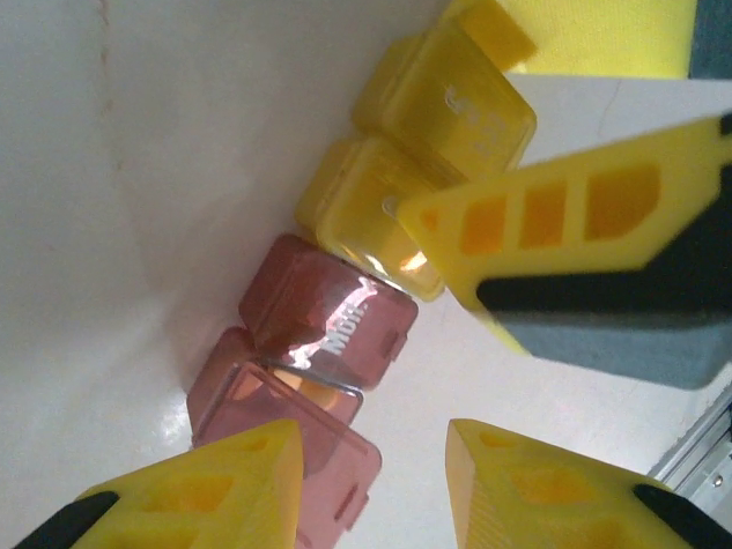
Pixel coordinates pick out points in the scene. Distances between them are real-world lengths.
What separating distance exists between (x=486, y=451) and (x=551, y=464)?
0.034ft

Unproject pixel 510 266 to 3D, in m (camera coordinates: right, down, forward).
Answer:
(0.023, -0.001, 0.073)

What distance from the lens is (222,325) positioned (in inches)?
4.75

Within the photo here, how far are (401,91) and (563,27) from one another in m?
0.043

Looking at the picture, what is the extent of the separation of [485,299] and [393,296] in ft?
0.139

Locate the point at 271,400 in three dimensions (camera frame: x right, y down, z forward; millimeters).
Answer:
(-23, 30, 108)

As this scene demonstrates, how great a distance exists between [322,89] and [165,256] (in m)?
0.056

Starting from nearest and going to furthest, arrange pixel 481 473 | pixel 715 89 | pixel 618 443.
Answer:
pixel 481 473
pixel 715 89
pixel 618 443

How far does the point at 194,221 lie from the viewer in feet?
0.356

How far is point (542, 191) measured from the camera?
0.073 meters

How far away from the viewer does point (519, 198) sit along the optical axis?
7.6cm

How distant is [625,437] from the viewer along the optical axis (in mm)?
261

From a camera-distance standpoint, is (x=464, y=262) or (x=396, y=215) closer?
(x=464, y=262)

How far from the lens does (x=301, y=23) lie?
0.105 metres

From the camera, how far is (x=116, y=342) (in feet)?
0.358

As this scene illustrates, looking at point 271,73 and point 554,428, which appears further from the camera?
point 554,428

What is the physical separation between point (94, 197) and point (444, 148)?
0.257ft

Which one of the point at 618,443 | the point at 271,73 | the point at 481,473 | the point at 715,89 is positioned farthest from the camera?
the point at 618,443

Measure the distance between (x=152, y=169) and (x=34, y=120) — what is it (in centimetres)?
2.2

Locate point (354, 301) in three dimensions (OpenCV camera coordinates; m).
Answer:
(-0.003, 0.006, 0.110)

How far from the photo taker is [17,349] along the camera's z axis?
10.0 centimetres

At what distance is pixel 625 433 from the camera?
25.9 centimetres

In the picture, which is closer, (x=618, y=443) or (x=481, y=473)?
(x=481, y=473)
